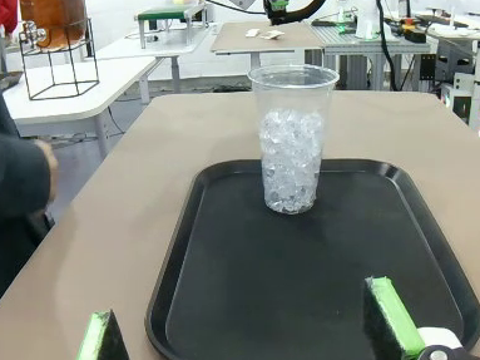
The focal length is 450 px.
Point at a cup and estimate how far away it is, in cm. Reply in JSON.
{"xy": [292, 146], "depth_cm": 44.6}
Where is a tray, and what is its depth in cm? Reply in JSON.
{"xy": [199, 272], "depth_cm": 41.0}
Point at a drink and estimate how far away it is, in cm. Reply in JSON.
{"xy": [52, 3], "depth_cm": 94.3}
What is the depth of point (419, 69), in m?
2.369
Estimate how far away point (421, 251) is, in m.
0.409
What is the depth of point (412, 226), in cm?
45.1
